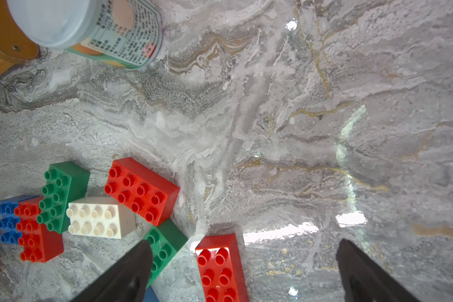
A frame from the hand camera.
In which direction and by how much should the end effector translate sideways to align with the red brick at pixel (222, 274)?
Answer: Left by 0.7 inches.
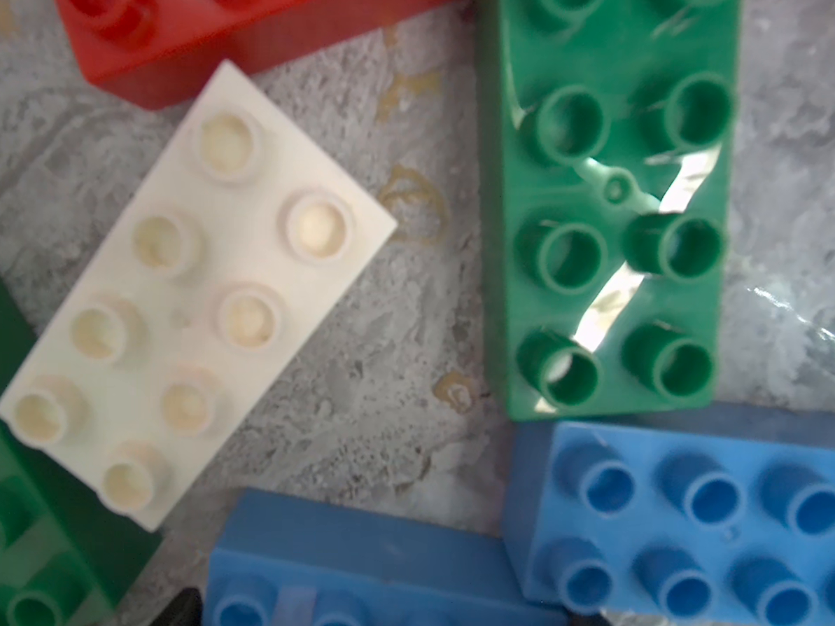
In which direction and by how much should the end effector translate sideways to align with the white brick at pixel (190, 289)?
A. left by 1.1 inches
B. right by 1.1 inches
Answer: A
